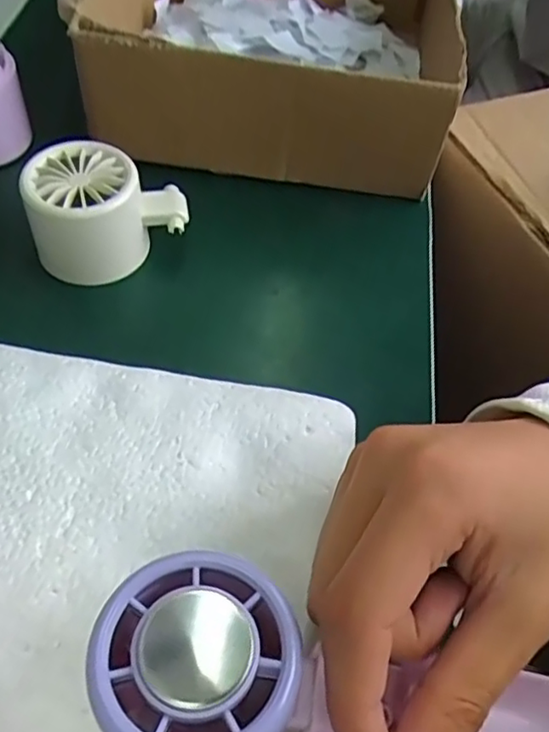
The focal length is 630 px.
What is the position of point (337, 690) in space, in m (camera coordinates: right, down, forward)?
(0.016, 0.084, 0.161)

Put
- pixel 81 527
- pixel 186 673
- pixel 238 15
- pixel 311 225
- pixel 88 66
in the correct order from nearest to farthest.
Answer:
pixel 186 673
pixel 81 527
pixel 88 66
pixel 311 225
pixel 238 15

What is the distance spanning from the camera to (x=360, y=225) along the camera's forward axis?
36.6 cm

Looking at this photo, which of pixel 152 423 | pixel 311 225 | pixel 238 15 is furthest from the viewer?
pixel 238 15

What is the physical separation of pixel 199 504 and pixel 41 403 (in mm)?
82

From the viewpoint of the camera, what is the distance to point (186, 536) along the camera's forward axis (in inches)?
9.32

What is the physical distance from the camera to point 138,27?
431 mm

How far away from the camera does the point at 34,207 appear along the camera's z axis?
29.0 centimetres

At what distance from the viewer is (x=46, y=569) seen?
0.738 ft

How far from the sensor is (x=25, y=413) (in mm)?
262

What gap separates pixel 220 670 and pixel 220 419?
121mm

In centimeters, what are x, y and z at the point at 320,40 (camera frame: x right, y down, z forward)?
(3.0, -21.0, 41.3)

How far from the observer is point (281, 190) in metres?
0.37

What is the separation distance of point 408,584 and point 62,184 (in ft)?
0.77

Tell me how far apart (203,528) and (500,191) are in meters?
0.28

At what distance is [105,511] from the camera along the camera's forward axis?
240mm

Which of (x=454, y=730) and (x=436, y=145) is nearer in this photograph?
(x=454, y=730)

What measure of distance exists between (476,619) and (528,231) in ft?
0.87

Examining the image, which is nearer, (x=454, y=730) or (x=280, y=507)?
(x=454, y=730)

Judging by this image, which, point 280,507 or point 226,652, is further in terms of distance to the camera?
point 280,507

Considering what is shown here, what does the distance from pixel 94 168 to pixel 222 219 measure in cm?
7.2

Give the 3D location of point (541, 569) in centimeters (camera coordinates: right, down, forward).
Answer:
(7.6, 5.8, 17.8)

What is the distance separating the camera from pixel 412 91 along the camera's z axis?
1.023 ft
